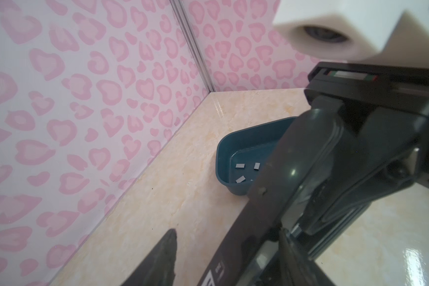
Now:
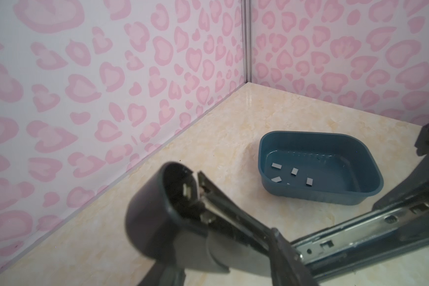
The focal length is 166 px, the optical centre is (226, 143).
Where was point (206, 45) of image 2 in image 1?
[155, 72]
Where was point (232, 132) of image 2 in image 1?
[199, 145]
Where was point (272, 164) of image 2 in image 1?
[235, 165]
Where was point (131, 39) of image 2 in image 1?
[73, 91]
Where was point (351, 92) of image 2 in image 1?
[302, 73]
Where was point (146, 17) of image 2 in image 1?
[83, 67]
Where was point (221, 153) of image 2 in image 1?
[189, 170]
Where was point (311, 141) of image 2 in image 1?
[266, 132]
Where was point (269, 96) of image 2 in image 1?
[230, 100]
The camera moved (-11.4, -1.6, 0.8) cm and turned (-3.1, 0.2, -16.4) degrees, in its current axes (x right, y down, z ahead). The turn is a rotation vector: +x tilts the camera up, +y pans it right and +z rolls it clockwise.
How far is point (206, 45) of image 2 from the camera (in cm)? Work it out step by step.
In image 1: (155, 72)
Lens distortion: small, but non-square pixels can throw off triangulation
Estimated depth ≈ 60.4 cm
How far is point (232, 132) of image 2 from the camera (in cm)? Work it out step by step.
In image 1: (199, 145)
Lens distortion: small
With the camera's turn undone = (199, 145) rotated by (3.1, -0.2, 16.4) degrees = (200, 128)
Disparity in x = 200 - 232 = -32 px
Pixels from centre = 200 - 226 = -26 px
Depth = (focal length × move right - pixels from centre × move ahead) / disparity = (166 × (-11.4) - (-26) × 0.8) / (-32) = (-1892.4 - (-20.8)) / (-32) = -1871.6 / (-32) = 58.5 cm
